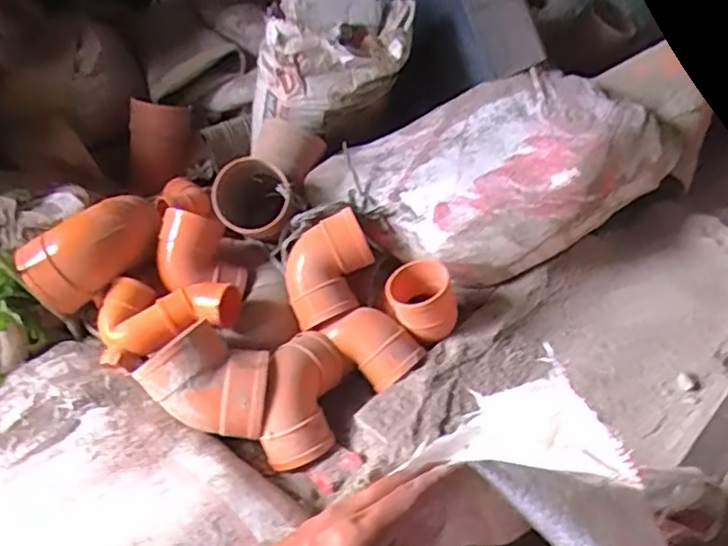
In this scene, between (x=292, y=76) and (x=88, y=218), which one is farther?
(x=292, y=76)

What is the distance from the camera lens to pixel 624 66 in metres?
1.25

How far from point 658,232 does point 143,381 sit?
0.88 metres

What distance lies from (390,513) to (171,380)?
1.680ft

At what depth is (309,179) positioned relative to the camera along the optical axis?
3.426 feet

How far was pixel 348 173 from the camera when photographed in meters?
1.04

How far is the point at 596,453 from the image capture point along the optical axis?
51.1 cm

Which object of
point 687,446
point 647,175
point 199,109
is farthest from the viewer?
point 199,109

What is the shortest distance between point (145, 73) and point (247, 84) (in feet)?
0.67

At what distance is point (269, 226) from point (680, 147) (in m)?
0.73

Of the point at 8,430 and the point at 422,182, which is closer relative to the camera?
the point at 8,430

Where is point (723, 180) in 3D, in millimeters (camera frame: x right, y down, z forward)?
(684, -177, 1211)

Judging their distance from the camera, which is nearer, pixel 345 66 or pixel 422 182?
pixel 422 182

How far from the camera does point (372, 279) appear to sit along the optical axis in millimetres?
961

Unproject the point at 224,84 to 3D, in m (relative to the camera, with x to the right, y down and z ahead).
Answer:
(-0.287, -0.388, 1.312)

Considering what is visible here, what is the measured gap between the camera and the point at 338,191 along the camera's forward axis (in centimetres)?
100.7

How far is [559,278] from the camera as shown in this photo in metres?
1.01

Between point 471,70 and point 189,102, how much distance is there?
56.7 cm

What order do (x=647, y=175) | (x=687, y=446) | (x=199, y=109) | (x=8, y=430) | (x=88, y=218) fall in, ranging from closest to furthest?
(x=687, y=446)
(x=8, y=430)
(x=88, y=218)
(x=647, y=175)
(x=199, y=109)

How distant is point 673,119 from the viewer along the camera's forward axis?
3.917 ft

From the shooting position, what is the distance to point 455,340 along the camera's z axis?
3.010 ft

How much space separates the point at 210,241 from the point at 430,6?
650 millimetres

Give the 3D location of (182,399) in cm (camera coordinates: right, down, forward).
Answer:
(-23.1, 16.1, 80.9)
